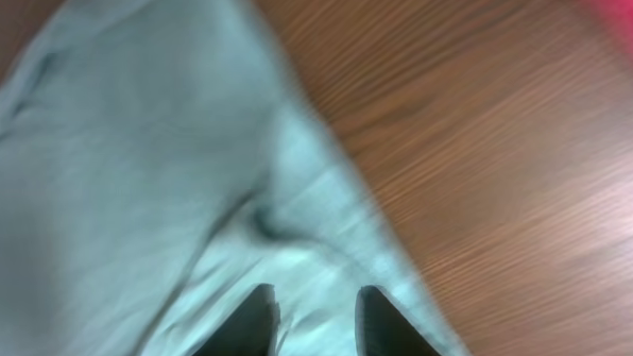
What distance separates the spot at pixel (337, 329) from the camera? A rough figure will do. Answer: 201 mm
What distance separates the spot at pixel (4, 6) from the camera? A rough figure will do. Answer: 218 mm
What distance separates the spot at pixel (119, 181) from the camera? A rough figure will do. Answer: 222 mm
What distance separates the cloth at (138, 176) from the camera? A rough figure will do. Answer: 217 mm
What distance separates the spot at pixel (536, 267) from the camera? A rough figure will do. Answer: 163 mm
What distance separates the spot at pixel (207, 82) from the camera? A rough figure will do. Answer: 188 mm
